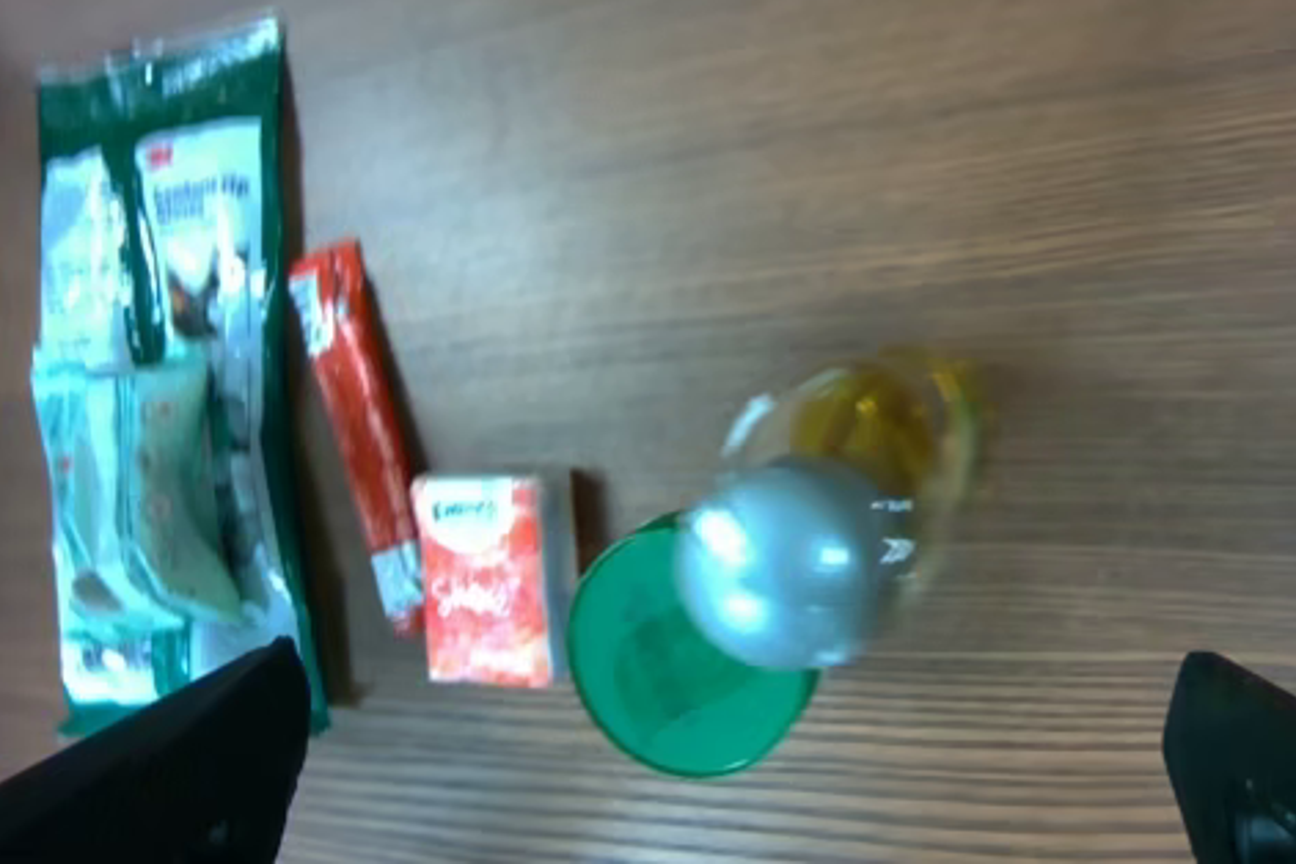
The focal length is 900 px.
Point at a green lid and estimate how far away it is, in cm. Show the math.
Pixel: (694, 711)
Opposite edges: (590, 569), (759, 758)
Span in the image = sqrt((759 - 590)^2 + (758 - 569)^2) = 254 px
Actual span ≈ 6.3 cm
Depth = focal length * actual span / span in the image = 900 * 6.3 / 254 = 22.3 cm
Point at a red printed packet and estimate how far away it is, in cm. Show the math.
Pixel: (491, 518)
Opposite edges: (493, 477), (493, 683)
Span in the image = 683 - 477 = 206 px
Actual span ≈ 7.2 cm
Depth = focal length * actual span / span in the image = 900 * 7.2 / 206 = 31.5 cm
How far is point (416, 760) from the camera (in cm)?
35.6
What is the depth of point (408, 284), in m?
0.349
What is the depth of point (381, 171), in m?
0.351
